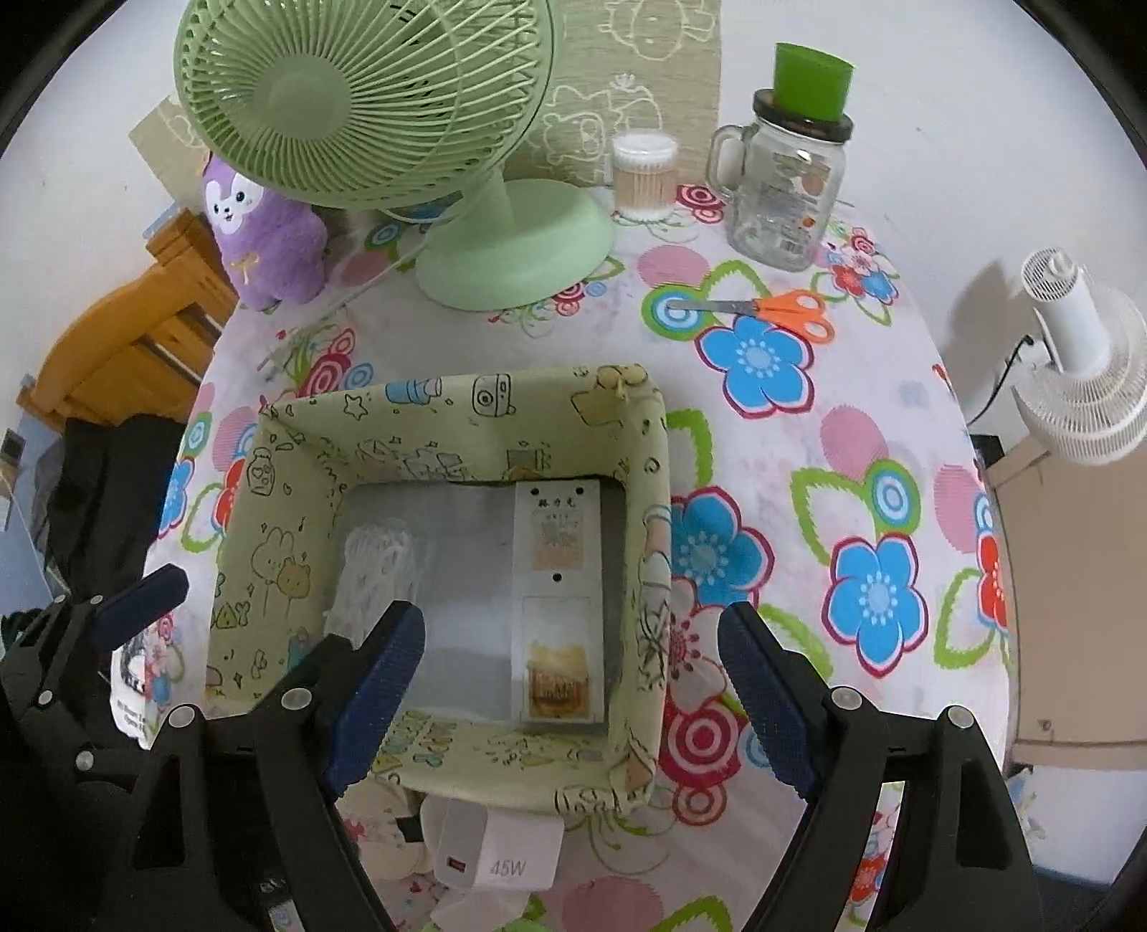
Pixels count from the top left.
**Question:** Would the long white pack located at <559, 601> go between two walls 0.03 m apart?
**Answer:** no

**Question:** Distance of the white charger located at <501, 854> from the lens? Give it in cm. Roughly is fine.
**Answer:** roughly 14 cm

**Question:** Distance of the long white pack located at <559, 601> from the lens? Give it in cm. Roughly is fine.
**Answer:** roughly 20 cm

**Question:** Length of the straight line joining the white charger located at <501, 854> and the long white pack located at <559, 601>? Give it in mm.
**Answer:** roughly 126 mm

